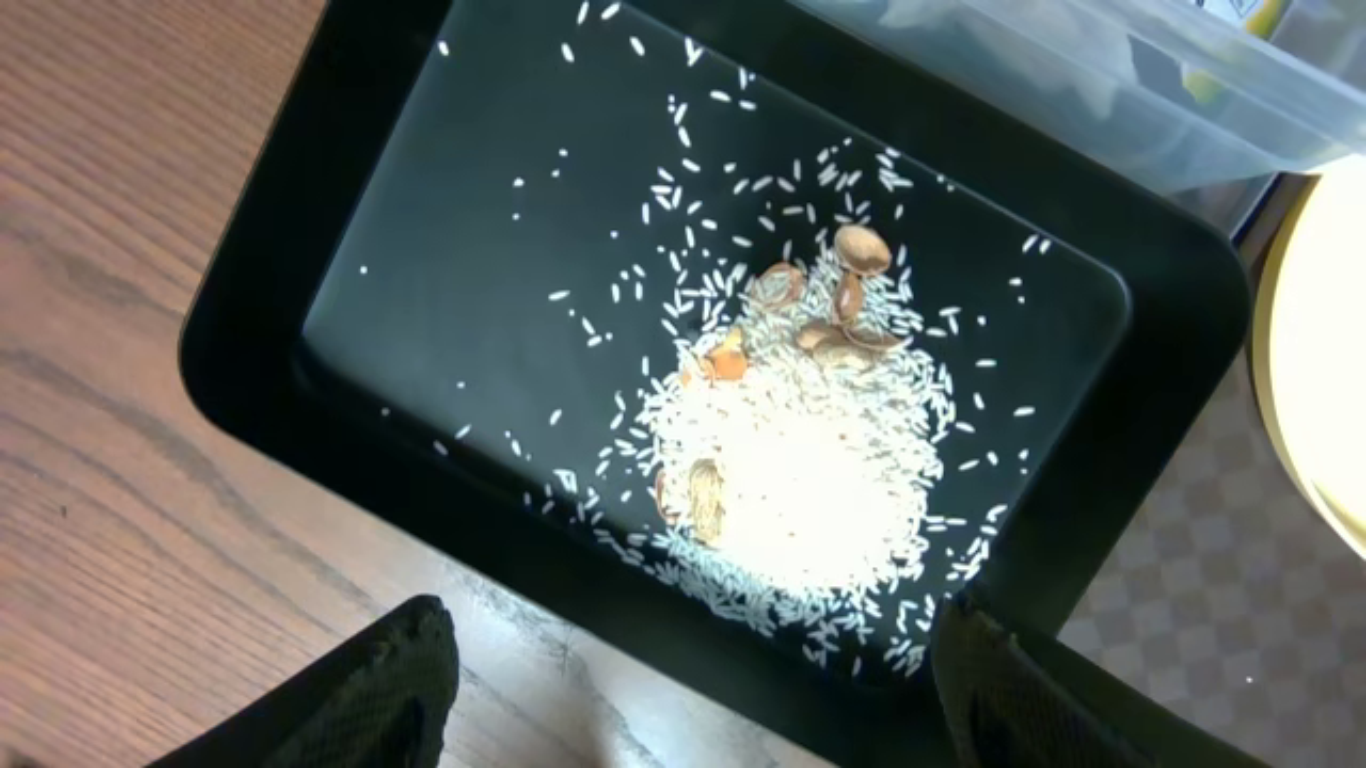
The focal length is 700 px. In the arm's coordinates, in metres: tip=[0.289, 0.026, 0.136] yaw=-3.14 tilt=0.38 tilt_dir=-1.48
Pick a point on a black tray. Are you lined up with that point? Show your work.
Black tray: pixel (376, 333)
Going straight down, the gripper lands at: (699, 453)
Gap right in the image ~ -0.115 m
Gap up in the image ~ 0.038 m
Image right, in the arm's axes = (cos(yaw), sin(yaw)) = (cos(-3.14), sin(-3.14)) = (-1.000, -0.002)
Image up, in the arm's axes = (-sin(yaw), cos(yaw)) = (0.002, -1.000)
Move = gap right * image right + gap up * image up = -0.115 * (-1.000, -0.002) + 0.038 * (0.002, -1.000) = (0.115, -0.038) m
Target = tip + move = (0.289, 0.026) + (0.115, -0.038) = (0.404, -0.012) m
Distance to move = sqrt(0.115**2 + (-0.038)**2) = 0.121 m
Lined up (within 0.02 m)? 0.121 >= 0.02, so no
